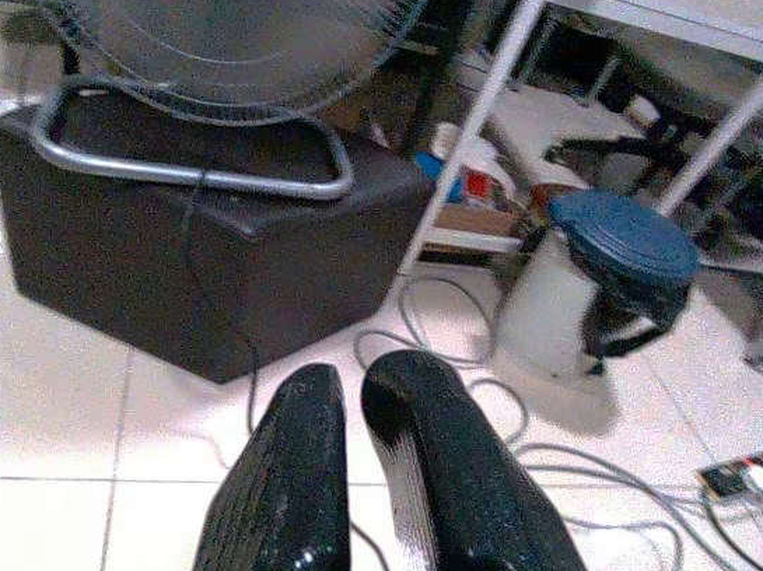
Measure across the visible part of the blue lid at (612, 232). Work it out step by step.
Physical span: about 25.4 cm
Edge pixels: (549, 210), (697, 262)
Span in pixels = sqrt((697 - 549)^2 + (262 - 210)^2) = 157 px
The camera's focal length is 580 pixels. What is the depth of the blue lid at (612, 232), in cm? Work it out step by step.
Depth = focal length * physical span / span in pixels = 580 * 25.4 / 157 = 93.8 cm
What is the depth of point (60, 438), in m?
0.799
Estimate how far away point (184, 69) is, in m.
0.658
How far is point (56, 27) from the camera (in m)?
0.651
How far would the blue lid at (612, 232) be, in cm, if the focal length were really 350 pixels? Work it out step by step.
Depth = focal length * physical span / span in pixels = 350 * 25.4 / 157 = 56.6 cm
